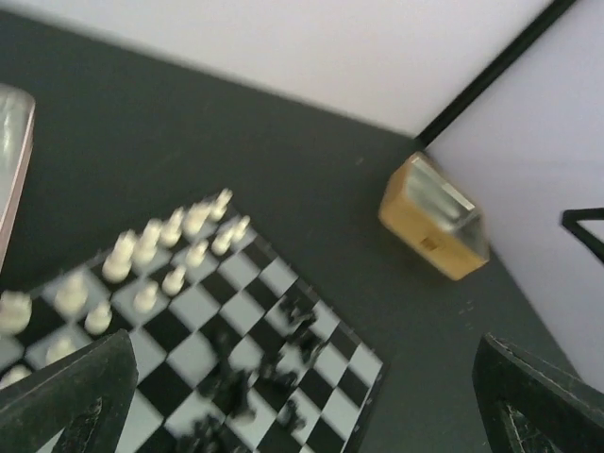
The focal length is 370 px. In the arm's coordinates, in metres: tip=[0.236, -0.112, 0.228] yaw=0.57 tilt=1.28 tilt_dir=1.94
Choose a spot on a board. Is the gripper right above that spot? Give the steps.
Board: pixel (229, 294)
Where the gripper would land: below the image
Offset right in the image ~ 0.046 m
Offset up in the image ~ 0.152 m
Image right, in the arm's axes = (cos(yaw), sin(yaw)) = (cos(0.57), sin(0.57)) = (0.842, 0.540)
Image up, in the arm's axes = (-sin(yaw), cos(yaw)) = (-0.540, 0.842)
Move = offset right * image right + offset up * image up = 0.046 * (0.842, 0.540) + 0.152 * (-0.540, 0.842) = (-0.043, 0.153) m
Goal = tip + move = (0.236, -0.112) + (-0.043, 0.153) = (0.193, 0.041) m
Length of the move = sqrt((-0.043)**2 + 0.153**2) = 0.159 m
Lined up (within 0.02 m)? 0.159 >= 0.02, so no
